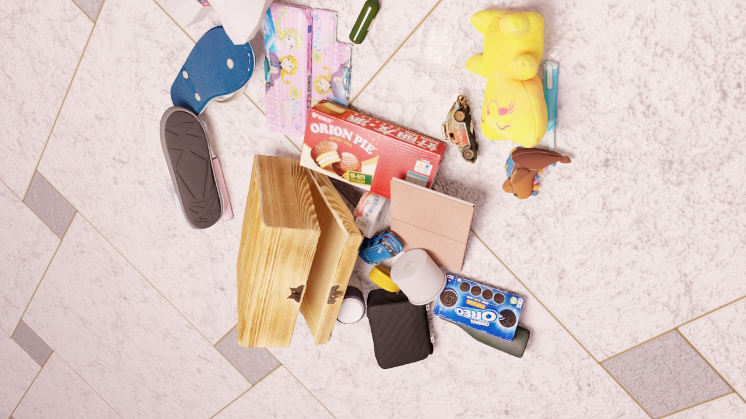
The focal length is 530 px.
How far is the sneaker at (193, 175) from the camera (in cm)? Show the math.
Opposite edges: (174, 105), (207, 228)
Actual span across the line of sight ~ 26.2 cm
Span in the image = sqrt((207 - 174)**2 + (228 - 105)**2) = 127 px
Depth = focal length * actual span / span in the image = 530 * 26.2 / 127 = 109.3 cm
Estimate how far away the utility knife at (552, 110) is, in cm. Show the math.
Opposite edges: (550, 61), (550, 150)
Actual span across the line of sight ~ 13.6 cm
Span in the image = 150 - 61 = 89 px
Depth = focal length * actual span / span in the image = 530 * 13.6 / 89 = 81.0 cm
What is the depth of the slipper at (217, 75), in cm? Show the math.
Opposite edges: (221, 26), (174, 105)
Actual span across the line of sight ~ 17.2 cm
Span in the image = sqrt((221 - 174)**2 + (105 - 26)**2) = 92 px
Depth = focal length * actual span / span in the image = 530 * 17.2 / 92 = 99.1 cm
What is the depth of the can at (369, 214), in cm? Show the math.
Opposite edges: (369, 191), (369, 238)
Actual span across the line of sight ~ 8.5 cm
Span in the image = 238 - 191 = 47 px
Depth = focal length * actual span / span in the image = 530 * 8.5 / 47 = 95.9 cm
